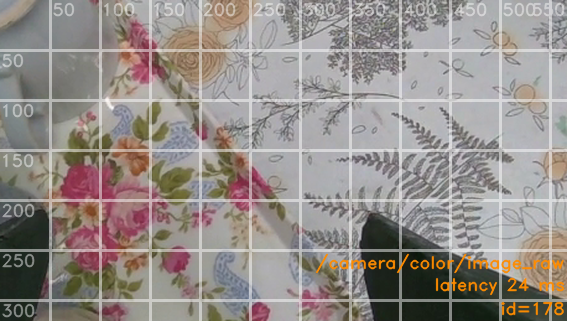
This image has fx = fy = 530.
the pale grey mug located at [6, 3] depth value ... 23 cm.
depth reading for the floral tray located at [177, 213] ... 30 cm.
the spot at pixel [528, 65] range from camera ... 34 cm.
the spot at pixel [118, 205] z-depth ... 30 cm.
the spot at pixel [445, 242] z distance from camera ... 31 cm.
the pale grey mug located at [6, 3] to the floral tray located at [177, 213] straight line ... 14 cm.
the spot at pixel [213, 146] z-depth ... 31 cm.
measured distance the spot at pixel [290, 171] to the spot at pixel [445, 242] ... 9 cm.
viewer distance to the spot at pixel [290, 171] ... 31 cm.
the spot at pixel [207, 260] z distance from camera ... 30 cm.
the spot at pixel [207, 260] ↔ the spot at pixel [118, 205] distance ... 6 cm.
